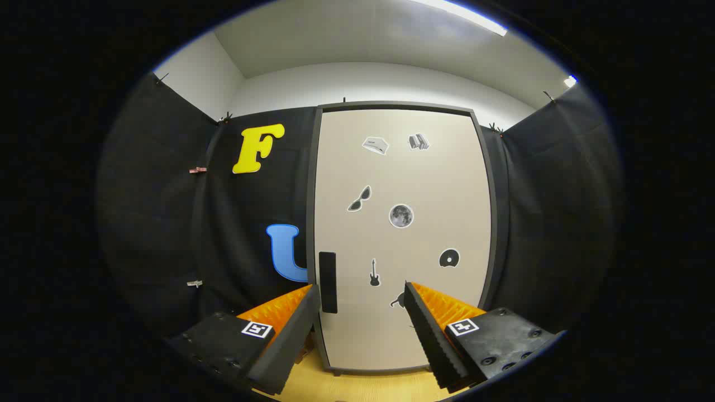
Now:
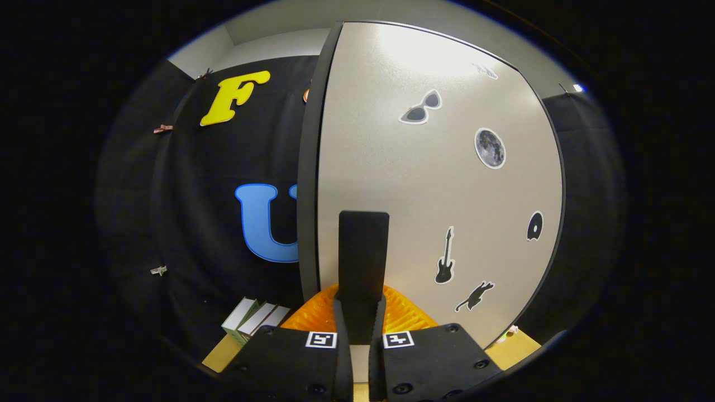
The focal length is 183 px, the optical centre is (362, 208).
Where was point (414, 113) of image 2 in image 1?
[355, 204]
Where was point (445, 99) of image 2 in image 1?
[373, 191]
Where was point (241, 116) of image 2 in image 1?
[266, 168]
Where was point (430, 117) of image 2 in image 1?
[363, 206]
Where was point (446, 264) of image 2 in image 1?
[374, 276]
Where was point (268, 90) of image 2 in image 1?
[285, 145]
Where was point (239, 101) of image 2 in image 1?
[262, 154]
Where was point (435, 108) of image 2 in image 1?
[367, 199]
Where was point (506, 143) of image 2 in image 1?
[415, 209]
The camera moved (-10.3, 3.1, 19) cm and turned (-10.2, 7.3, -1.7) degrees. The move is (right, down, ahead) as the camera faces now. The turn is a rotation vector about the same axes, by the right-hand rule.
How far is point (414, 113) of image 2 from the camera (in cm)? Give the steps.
Same point in image 1: (355, 204)
Lens distortion: too large to triangulate
Depth by eye ≈ 13.0 cm
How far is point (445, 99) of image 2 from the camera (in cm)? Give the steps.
Same point in image 1: (373, 191)
Lens distortion: too large to triangulate
Depth by eye ≈ 13.1 cm
